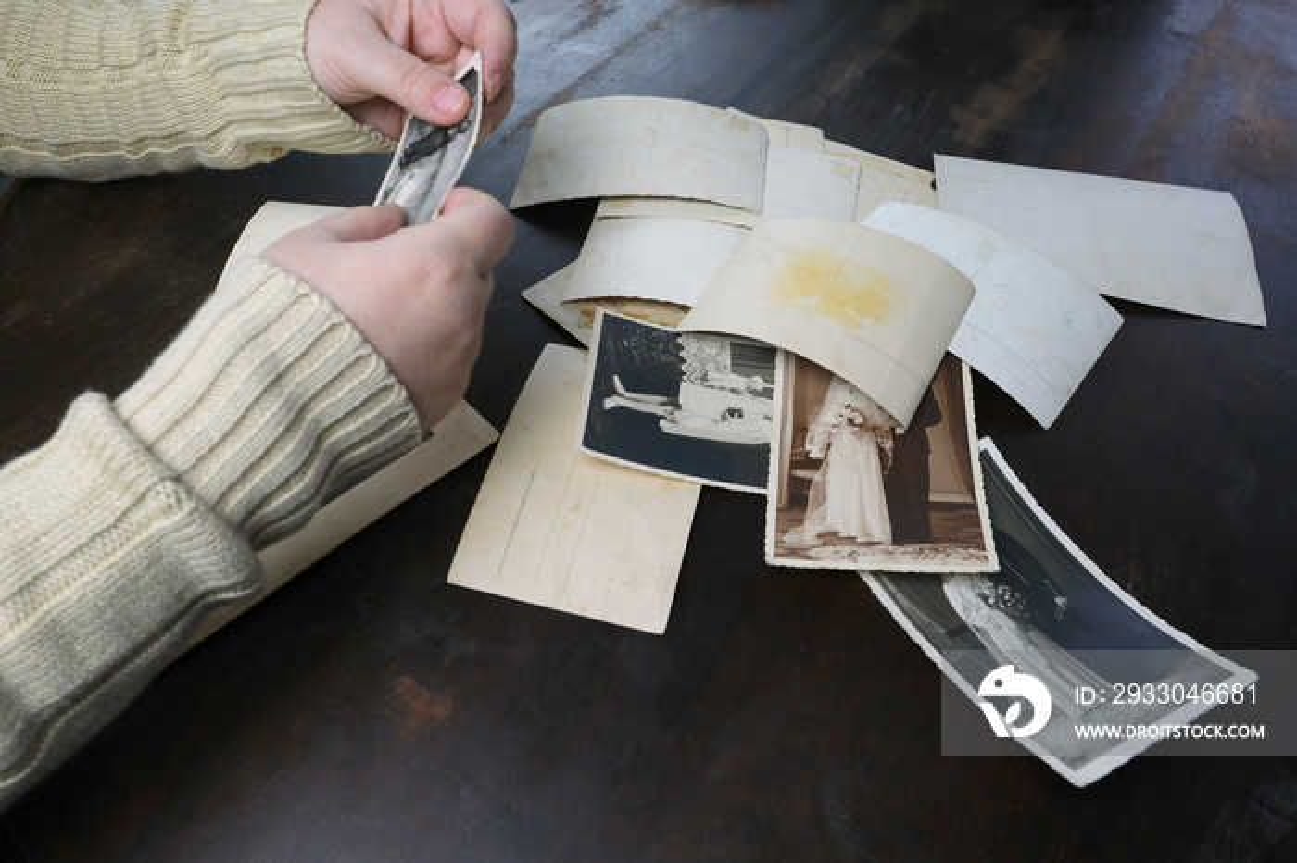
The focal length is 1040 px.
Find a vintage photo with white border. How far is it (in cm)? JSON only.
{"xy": [1055, 636], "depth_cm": 34.3}
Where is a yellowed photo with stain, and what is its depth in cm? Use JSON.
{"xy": [840, 304], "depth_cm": 39.2}
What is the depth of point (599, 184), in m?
0.445
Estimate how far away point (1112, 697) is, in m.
0.330
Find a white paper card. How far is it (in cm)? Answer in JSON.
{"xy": [1118, 234], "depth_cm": 45.9}
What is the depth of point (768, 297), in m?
0.396
